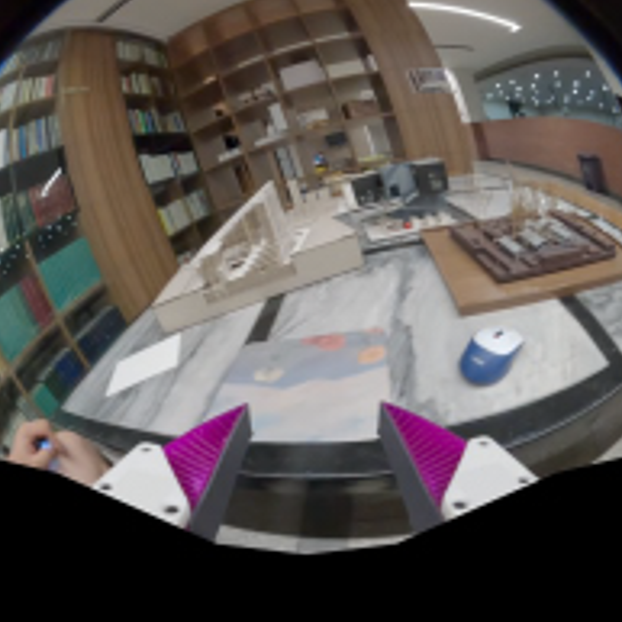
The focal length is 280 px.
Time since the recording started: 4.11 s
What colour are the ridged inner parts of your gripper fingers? Bright magenta
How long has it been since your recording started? It has been 4.11 seconds since the recording started.
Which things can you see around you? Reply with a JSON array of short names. ["computer mouse", "patterned mat", "white card", "architectural model", "wooden board", "bookshelves", "books", "person's hand"]
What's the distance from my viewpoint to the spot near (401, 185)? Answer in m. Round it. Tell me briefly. Close to 0.8 m.
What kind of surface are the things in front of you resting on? They are resting on a table with a grey and white marble-patterned top and dark edging.
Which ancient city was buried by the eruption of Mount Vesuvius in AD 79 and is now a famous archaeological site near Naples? Pompeii
